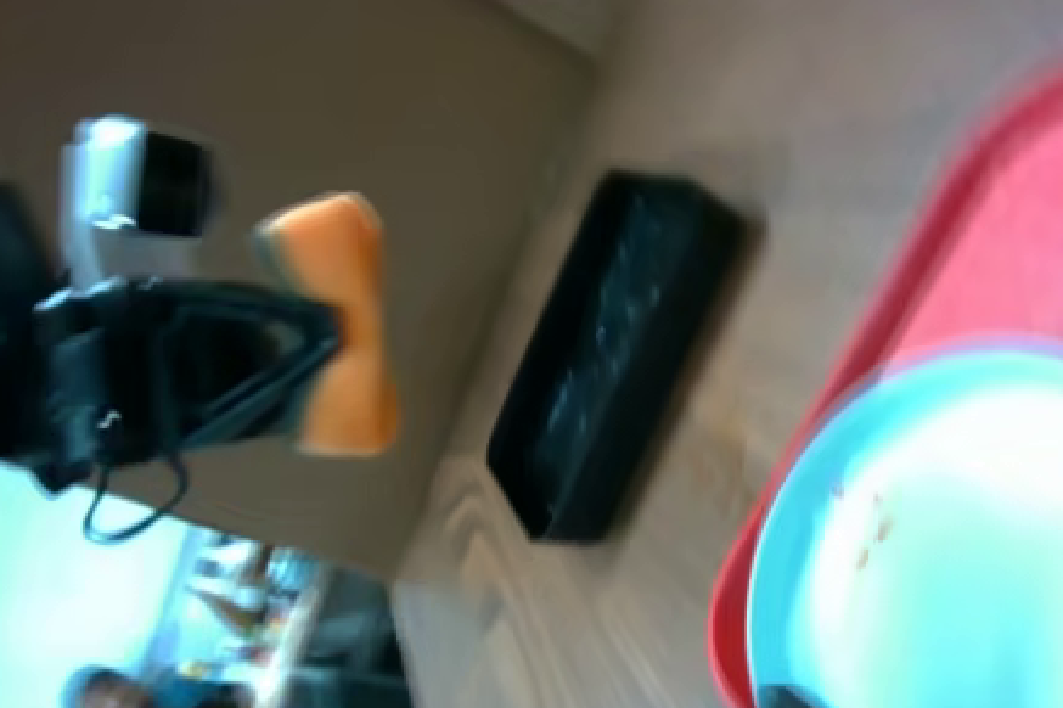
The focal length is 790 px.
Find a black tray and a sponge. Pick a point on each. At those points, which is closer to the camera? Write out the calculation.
Black tray: at (636, 227), depth ≈ 63.4 cm
Sponge: at (322, 237), depth ≈ 28.5 cm
Comparison: 28.5 < 63.4
Closer: sponge
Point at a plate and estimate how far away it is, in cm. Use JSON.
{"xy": [996, 607], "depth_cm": 27.6}
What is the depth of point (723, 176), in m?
0.542
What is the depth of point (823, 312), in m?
0.409
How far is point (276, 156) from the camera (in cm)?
80.7
